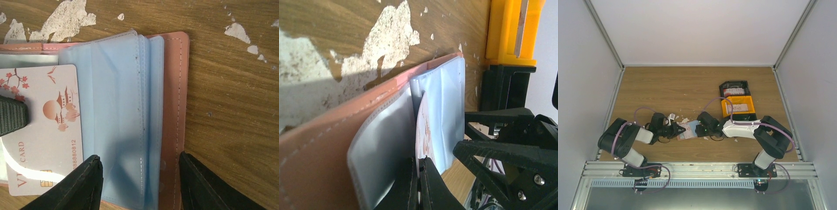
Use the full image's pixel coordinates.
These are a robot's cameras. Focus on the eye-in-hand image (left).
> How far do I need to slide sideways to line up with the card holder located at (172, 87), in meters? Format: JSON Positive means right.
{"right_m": 0.017}
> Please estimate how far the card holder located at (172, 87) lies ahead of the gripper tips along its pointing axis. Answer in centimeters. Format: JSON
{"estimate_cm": 1.7}
